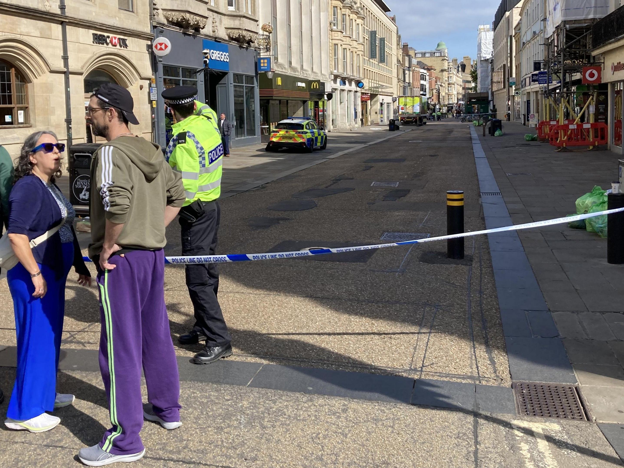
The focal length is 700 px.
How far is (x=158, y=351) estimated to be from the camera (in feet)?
12.5

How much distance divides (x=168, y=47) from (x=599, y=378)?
72.1ft

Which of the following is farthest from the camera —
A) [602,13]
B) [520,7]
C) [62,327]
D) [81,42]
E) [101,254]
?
[520,7]

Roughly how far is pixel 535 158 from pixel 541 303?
19.9 meters

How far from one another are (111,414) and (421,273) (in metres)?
4.91

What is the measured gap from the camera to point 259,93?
1482 inches

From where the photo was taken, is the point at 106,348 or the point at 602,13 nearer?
the point at 106,348

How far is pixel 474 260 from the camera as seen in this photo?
28.3 ft

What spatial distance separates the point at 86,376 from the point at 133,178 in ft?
6.63

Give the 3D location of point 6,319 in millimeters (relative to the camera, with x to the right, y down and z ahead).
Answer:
(-2769, 777, 6241)

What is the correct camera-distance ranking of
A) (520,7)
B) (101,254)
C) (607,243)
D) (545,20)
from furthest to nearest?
(520,7) → (545,20) → (607,243) → (101,254)

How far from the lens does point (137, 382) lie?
11.9 feet

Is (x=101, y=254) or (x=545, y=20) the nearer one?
(x=101, y=254)

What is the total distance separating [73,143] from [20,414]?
59.4 feet

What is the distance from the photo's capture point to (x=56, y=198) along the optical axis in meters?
3.99

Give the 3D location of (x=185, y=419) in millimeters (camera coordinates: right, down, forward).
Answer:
(-756, 1110, 4148)

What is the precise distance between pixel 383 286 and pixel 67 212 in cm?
401

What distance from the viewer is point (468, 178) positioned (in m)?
18.9

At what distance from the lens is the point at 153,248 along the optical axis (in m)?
3.60

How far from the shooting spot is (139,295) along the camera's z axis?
3610mm

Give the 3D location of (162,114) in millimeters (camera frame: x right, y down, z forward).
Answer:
(-5655, -4517, 26165)

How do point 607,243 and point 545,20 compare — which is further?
point 545,20

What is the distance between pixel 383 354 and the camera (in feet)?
17.3
